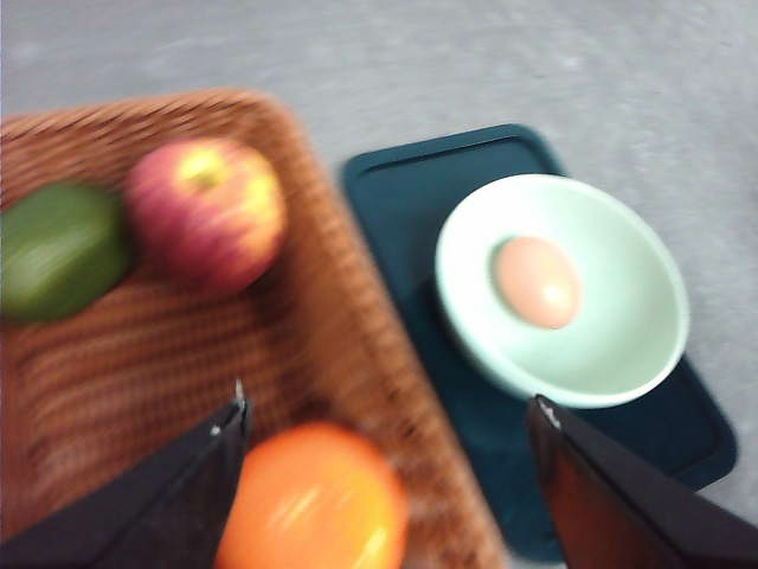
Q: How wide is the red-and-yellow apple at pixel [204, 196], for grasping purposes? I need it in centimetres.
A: 7.0 centimetres.
